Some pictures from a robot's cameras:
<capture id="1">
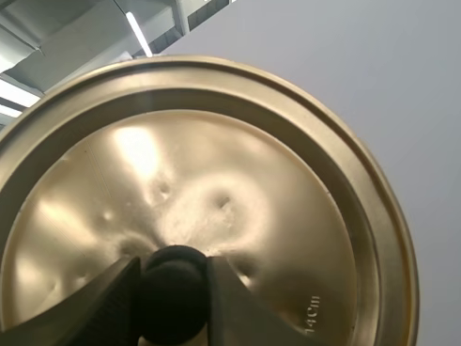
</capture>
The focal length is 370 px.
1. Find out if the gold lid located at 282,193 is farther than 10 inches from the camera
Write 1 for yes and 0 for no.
0
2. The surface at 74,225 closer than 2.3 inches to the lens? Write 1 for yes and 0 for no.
0
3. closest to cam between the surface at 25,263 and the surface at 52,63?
The surface at 25,263
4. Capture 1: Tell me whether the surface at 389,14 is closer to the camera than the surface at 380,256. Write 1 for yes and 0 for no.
0
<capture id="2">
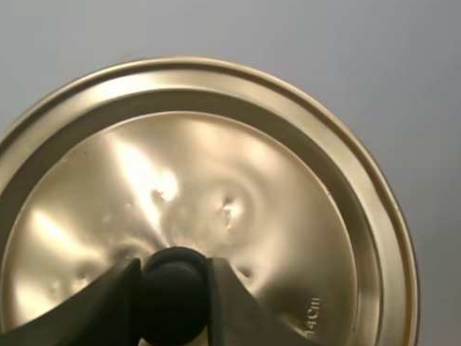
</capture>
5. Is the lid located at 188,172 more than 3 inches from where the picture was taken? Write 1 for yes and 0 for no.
1
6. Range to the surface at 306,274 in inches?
5.4 inches
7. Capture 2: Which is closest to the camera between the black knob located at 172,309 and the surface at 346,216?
The black knob located at 172,309
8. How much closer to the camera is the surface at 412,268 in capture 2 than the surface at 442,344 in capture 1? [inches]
7.1 inches
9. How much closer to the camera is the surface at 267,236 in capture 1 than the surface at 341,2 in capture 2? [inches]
5.4 inches
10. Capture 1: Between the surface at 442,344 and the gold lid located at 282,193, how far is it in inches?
10.8 inches
